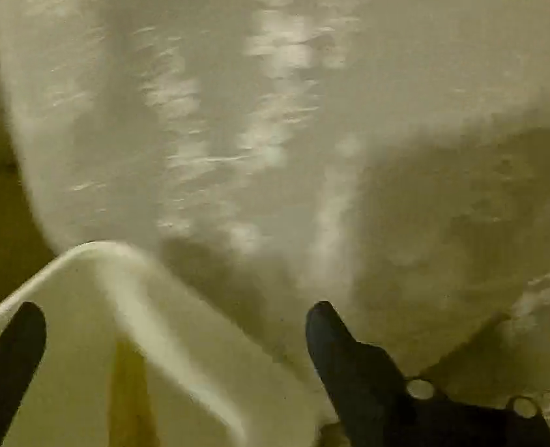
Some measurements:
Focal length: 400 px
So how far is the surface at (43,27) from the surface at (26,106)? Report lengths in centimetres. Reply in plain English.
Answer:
The real-world distance between the surface at (43,27) and the surface at (26,106) is approximately 8.1 centimeters.
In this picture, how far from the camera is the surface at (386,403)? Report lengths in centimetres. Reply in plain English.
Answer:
The surface at (386,403) sits 8.0 centimeters from the camera.
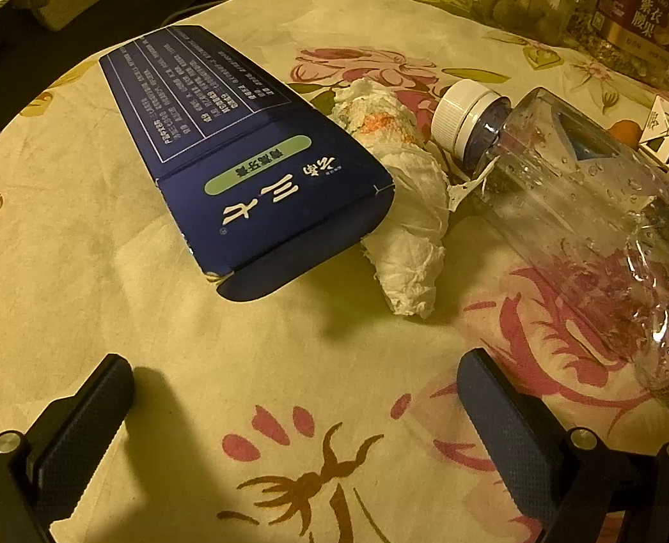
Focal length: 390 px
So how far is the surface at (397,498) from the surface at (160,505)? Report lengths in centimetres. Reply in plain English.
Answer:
The real-world distance between the surface at (397,498) and the surface at (160,505) is approximately 6.4 centimeters.
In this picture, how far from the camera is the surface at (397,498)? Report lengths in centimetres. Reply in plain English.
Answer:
The surface at (397,498) sits 9.4 centimeters from the camera.
